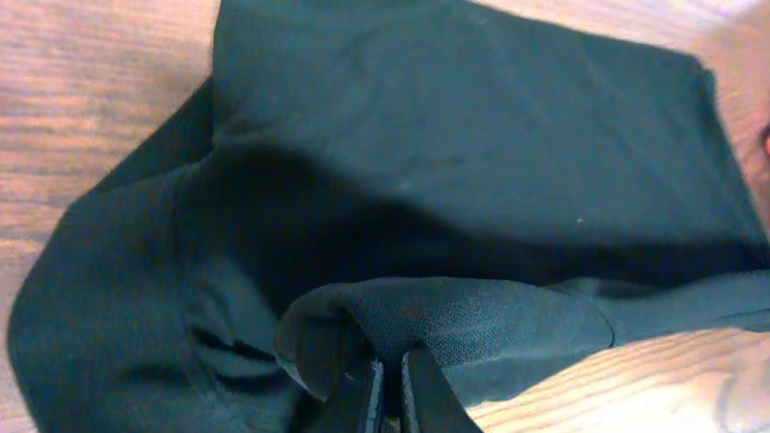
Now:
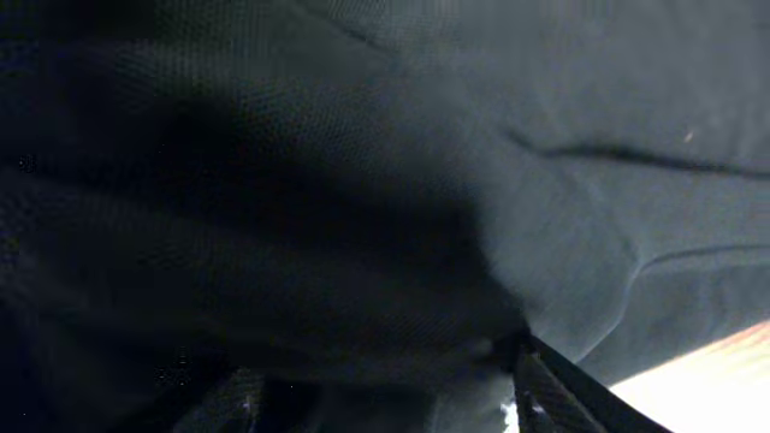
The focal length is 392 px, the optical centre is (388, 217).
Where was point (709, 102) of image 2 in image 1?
[589, 199]
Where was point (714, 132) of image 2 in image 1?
[597, 217]
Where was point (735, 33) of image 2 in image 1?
[601, 157]
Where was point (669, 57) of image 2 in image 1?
[553, 178]
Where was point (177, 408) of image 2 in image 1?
on the gripper
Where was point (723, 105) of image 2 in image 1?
[602, 199]
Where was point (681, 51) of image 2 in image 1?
[561, 173]
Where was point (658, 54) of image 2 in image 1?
[545, 177]
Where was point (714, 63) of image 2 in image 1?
[588, 176]
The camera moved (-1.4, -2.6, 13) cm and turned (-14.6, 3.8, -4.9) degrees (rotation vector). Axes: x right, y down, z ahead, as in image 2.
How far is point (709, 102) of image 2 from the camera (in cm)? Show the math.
Match in image 1: (589, 199)
Lens distortion: small
With the camera's turn undone = (589, 199) rotated by (14.6, -3.8, 4.9) degrees = (569, 115)
Parallax in x = 569 − 709 = -140 px
Pixels from centre = 569 − 388 = 181 px
Depth = (focal length × move right − pixels from centre × move ahead) / parallax = (392 × (-1.4) − 181 × 13) / (-140) = (-548.8 − 2353) / (-140) = -2901.8 / (-140) = 20.7 cm
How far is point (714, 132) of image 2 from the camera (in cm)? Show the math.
Match in image 1: (597, 217)
Lens distortion: small
With the camera's turn undone = (597, 217) rotated by (14.6, -3.8, 4.9) degrees = (573, 134)
Parallax in x = 573 − 714 = -141 px
Pixels from centre = 573 − 388 = 185 px
Depth = (focal length × move right − pixels from centre × move ahead) / parallax = (392 × (-1.4) − 185 × 13) / (-141) = (-548.8 − 2405) / (-141) = -2953.8 / (-141) = 20.9 cm
